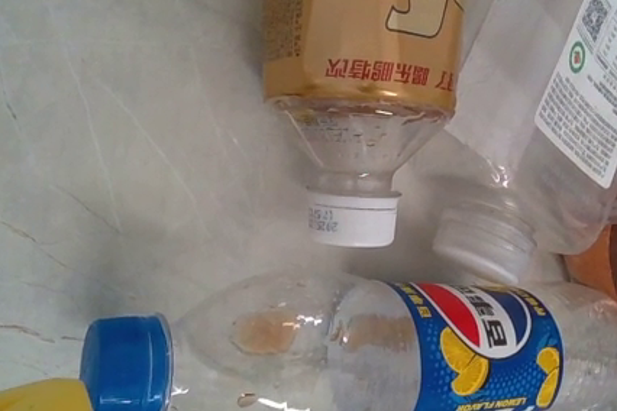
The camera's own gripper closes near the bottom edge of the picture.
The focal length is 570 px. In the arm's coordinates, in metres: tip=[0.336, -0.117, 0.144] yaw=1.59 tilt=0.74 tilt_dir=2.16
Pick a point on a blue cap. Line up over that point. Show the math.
Blue cap: pixel (126, 358)
Going straight down, the gripper lands at: (148, 276)
Offset right in the picture ≈ -0.017 m
Offset up in the picture ≈ -0.013 m
Picture right, in the arm's axes = (cos(yaw), sin(yaw)) = (cos(1.59), sin(1.59)) = (-0.019, 1.000)
Picture up, in the arm's axes = (-sin(yaw), cos(yaw)) = (-1.000, -0.019)
Move = offset right × picture right + offset up × picture up = -0.017 × (-0.019, 1.000) + (-0.013) × (-1.000, -0.019) = (0.013, -0.017) m
Target = tip + move = (0.336, -0.117) + (0.013, -0.017) = (0.349, -0.134) m
Distance to move = √(0.013² + (-0.017)²) = 0.021 m
Lined up before moving (within 0.02 m)? 0.021 ≥ 0.02, so no
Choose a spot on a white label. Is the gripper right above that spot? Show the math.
White label: pixel (593, 96)
Going straight down, the gripper lands at: (148, 276)
Offset right in the picture ≈ 0.167 m
Offset up in the picture ≈ 0.063 m
Picture right, in the arm's axes = (cos(yaw), sin(yaw)) = (cos(1.59), sin(1.59)) = (-0.019, 1.000)
Picture up, in the arm's axes = (-sin(yaw), cos(yaw)) = (-1.000, -0.019)
Move = offset right × picture right + offset up × picture up = 0.167 × (-0.019, 1.000) + 0.063 × (-1.000, -0.019) = (-0.066, 0.166) m
Target = tip + move = (0.336, -0.117) + (-0.066, 0.166) = (0.270, 0.049) m
Distance to move = √((-0.066)² + 0.166²) = 0.179 m
Lined up (within 0.02 m)? 0.179 ≥ 0.02, so no
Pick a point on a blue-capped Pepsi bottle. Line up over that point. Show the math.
Blue-capped Pepsi bottle: pixel (294, 368)
Going straight down, the gripper lands at: (148, 276)
Offset right in the picture ≈ 0.025 m
Offset up in the picture ≈ -0.021 m
Picture right, in the arm's axes = (cos(yaw), sin(yaw)) = (cos(1.59), sin(1.59)) = (-0.019, 1.000)
Picture up, in the arm's axes = (-sin(yaw), cos(yaw)) = (-1.000, -0.019)
Move = offset right × picture right + offset up × picture up = 0.025 × (-0.019, 1.000) + (-0.021) × (-1.000, -0.019) = (0.021, 0.025) m
Target = tip + move = (0.336, -0.117) + (0.021, 0.025) = (0.357, -0.092) m
Distance to move = √(0.021² + 0.025²) = 0.033 m
Lined up before moving (within 0.02 m)? 0.033 ≥ 0.02, so no
